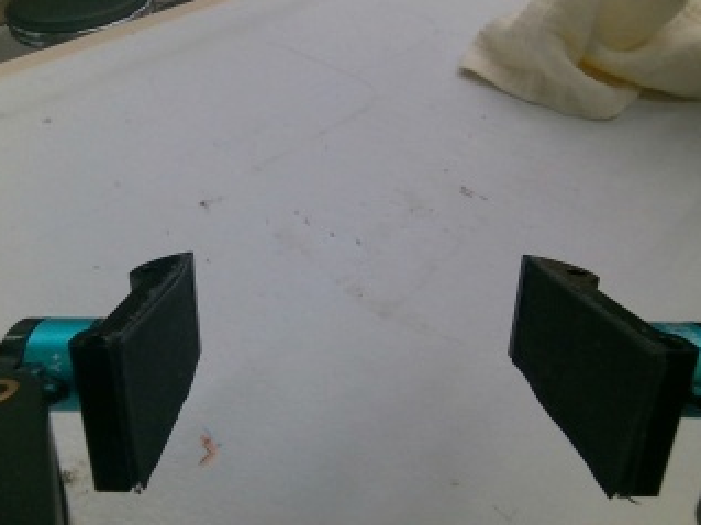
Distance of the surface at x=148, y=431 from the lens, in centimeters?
Estimated at 7.6 cm.
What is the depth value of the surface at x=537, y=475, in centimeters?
Roughly 17.1 cm.
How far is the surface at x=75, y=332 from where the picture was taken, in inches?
About 3.0 in.
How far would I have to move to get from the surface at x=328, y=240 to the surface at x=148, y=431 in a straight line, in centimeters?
My estimate is 17.5 cm.
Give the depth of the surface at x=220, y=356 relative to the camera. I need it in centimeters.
About 19.5 cm.
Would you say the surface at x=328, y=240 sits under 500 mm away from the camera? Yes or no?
Yes.
